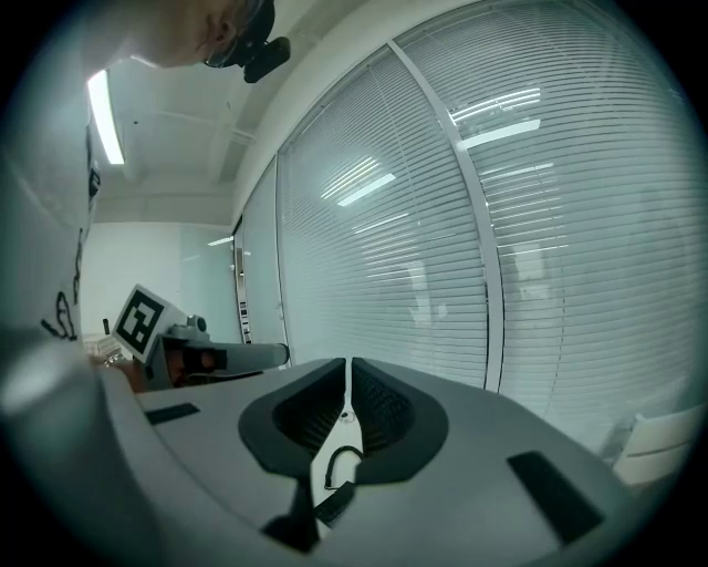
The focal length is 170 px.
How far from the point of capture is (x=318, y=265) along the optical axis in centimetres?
77.0

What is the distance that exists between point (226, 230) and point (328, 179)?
9.218ft

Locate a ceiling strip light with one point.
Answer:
[105,116]

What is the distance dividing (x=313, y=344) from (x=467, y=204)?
34.50 inches

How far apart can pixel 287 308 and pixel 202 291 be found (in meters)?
2.309

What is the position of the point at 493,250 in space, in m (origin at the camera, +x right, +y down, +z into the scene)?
(0.310, -0.067, 0.307)

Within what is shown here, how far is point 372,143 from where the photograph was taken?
53.4cm

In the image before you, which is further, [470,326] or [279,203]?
[279,203]

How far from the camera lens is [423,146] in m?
0.415

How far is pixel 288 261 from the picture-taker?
96.6 centimetres

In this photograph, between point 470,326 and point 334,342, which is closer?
point 470,326

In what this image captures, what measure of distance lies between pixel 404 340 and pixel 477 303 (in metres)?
0.243

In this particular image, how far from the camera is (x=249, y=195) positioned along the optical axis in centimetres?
159.4

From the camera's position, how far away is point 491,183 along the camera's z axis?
1.021 ft

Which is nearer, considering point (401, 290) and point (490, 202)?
point (490, 202)

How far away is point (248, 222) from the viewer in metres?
1.640

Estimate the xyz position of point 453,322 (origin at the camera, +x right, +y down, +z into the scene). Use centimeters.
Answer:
(26.4, 11.4, 40.6)

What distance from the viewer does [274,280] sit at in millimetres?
1102
